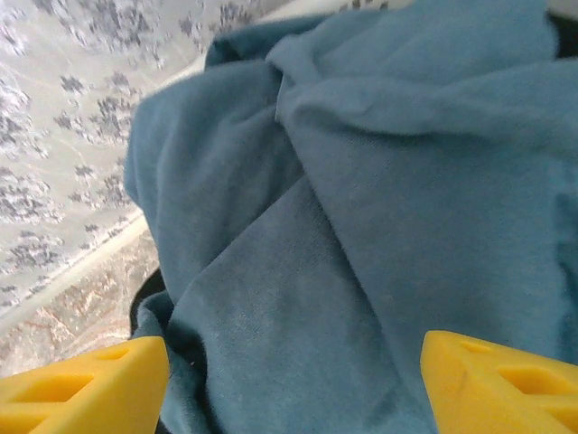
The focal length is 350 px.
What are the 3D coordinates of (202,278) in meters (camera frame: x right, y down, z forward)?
(-0.031, 0.022, 0.126)

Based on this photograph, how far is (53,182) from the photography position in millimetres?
299

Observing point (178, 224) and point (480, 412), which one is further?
point (178, 224)

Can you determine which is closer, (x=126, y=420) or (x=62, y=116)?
(x=126, y=420)

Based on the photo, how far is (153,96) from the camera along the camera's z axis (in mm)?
139

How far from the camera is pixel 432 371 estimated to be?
0.089 metres

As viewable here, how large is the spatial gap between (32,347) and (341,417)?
1.268ft

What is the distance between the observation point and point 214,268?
0.126 meters

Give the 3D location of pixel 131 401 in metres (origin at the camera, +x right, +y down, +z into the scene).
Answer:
(-0.034, 0.040, 0.075)

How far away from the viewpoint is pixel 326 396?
0.387 ft

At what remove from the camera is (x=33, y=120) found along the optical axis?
248 millimetres

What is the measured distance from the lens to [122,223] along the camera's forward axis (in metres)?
0.378

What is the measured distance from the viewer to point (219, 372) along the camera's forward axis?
0.408 feet

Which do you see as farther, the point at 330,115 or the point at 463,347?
the point at 330,115

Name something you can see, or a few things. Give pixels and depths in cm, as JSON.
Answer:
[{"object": "crumpled teal shirt", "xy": [361, 226], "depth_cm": 11.3}]

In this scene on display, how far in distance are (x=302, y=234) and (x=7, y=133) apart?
0.803ft

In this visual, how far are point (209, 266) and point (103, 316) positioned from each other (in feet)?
0.946
